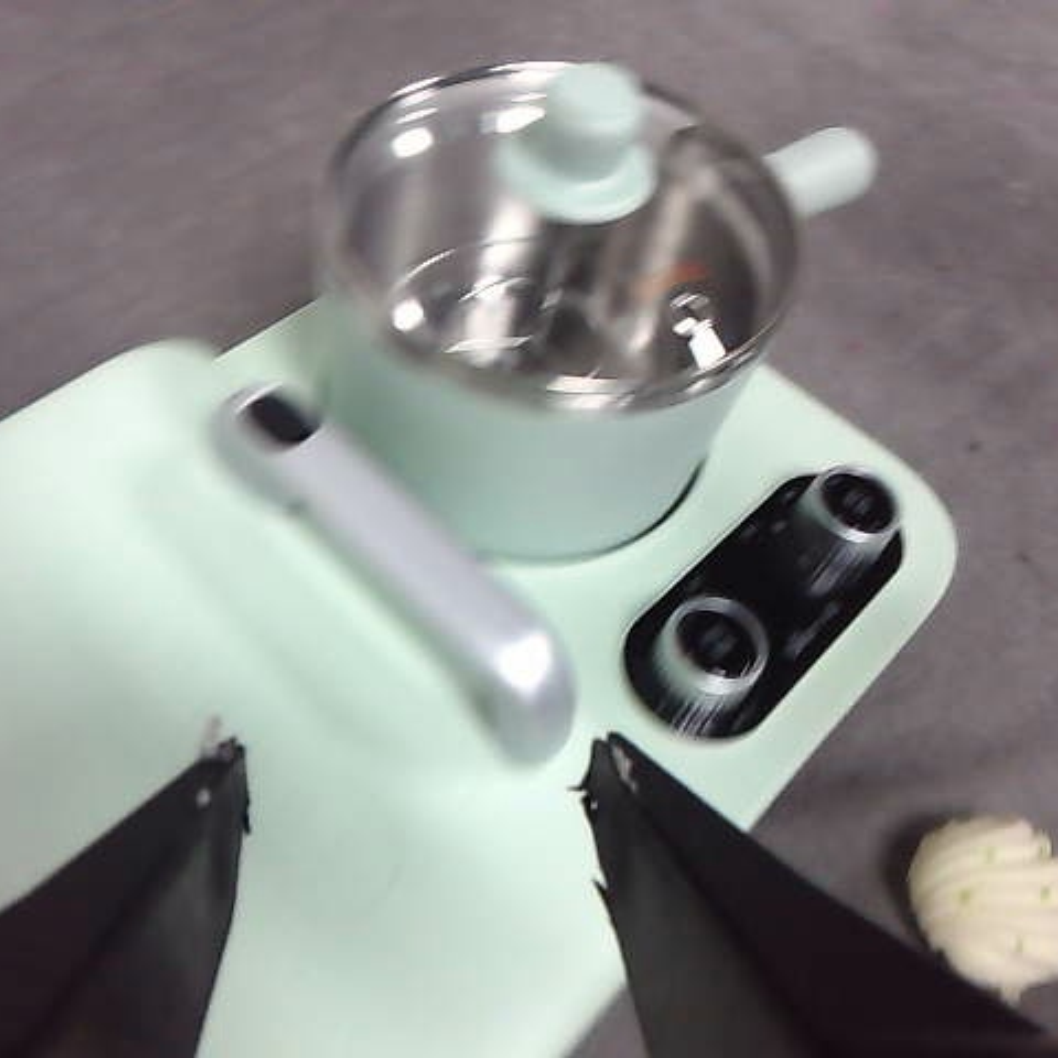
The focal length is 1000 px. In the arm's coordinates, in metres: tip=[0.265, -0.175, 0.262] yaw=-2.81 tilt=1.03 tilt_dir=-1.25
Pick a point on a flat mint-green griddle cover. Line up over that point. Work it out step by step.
Flat mint-green griddle cover: at (31, 660)
Going straight down, the gripper lands at: (417, 1043)
Gap right in the picture: about -0.109 m
Gap up in the picture: about 0.097 m
Picture right, in the arm's axes = (cos(yaw), sin(yaw)) = (cos(-2.81), sin(-2.81)) = (-0.946, -0.326)
Picture up, in the arm's axes = (-sin(yaw), cos(yaw)) = (0.326, -0.946)
Move = gap right * picture right + gap up * picture up = -0.109 * (-0.946, -0.326) + 0.097 * (0.326, -0.946) = (0.135, -0.056) m
New position = tip + move = (0.265, -0.175) + (0.135, -0.056) = (0.400, -0.231) m
Length of the move = sqrt(0.135^2 + (-0.056)^2) = 0.146 m
Lined up before the move (within 0.02 m)? 0.146 >= 0.02, so no
